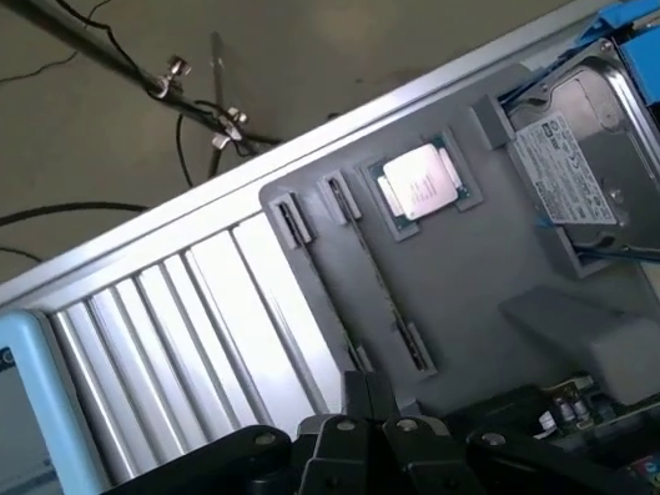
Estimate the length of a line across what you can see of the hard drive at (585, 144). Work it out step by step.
Physical size ≈ 9.8 cm
Edges: (549, 74), (644, 258)
Size in pixels = √((644 - 549)² + (258 - 74)²) = 207 px
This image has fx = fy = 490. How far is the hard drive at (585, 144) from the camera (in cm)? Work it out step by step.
Distance from the camera = focal length × physical size / size in pixels = 490 × 9.8 / 207 = 23.2 cm
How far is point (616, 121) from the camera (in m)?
0.200
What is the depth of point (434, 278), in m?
0.333
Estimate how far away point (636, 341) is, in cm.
19.3
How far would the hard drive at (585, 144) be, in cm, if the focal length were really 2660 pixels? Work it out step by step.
Distance from the camera = focal length × physical size / size in pixels = 2660 × 9.8 / 207 = 125.9 cm
